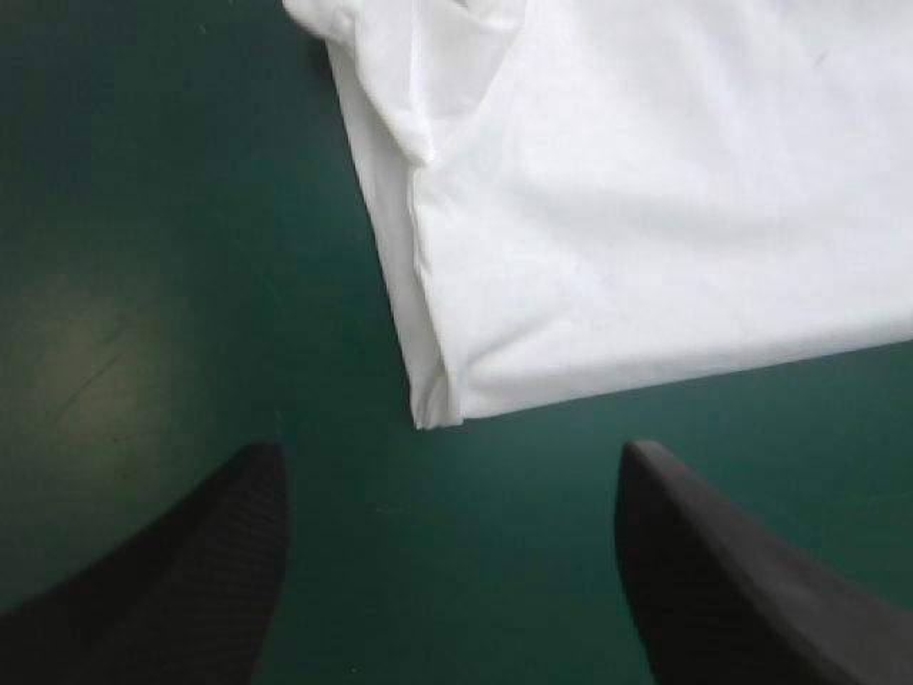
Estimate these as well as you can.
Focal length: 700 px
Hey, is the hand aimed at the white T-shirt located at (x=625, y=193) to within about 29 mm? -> no
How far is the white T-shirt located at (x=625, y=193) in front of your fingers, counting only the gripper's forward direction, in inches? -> 5.9
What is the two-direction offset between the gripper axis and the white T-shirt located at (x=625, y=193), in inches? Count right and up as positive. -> (2.5, 0.8)
